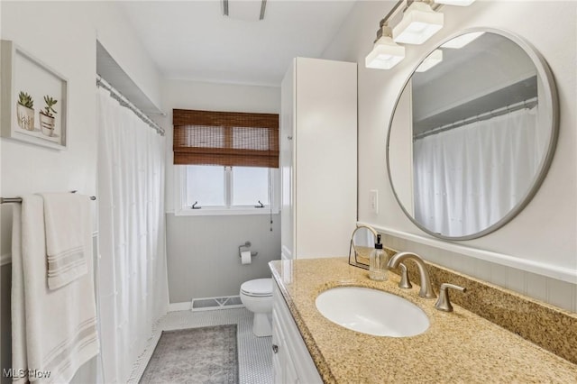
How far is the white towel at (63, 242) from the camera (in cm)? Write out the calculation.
Endpoints: (63, 193), (69, 284)
Physical size ≈ 33.6 cm
Size in pixels = √((69 − 63)² + (284 − 193)²) = 91 px
Focal length ≈ 270 px
Depth = focal length × physical size ÷ size in pixels = 270 × 33.6 ÷ 91 = 99.7 cm
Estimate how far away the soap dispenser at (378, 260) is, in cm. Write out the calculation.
Endpoints: (378, 234), (378, 281)
Physical size ≈ 20.6 cm
Size in pixels = 281 − 234 = 47 px
Depth = focal length × physical size ÷ size in pixels = 270 × 20.6 ÷ 47 = 118.3 cm
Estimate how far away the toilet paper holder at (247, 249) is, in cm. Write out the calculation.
Endpoints: (238, 252), (257, 252)
Physical size ≈ 21.7 cm
Size in pixels = 257 − 238 = 19 px
Depth = focal length × physical size ÷ size in pixels = 270 × 21.7 ÷ 19 = 308.4 cm
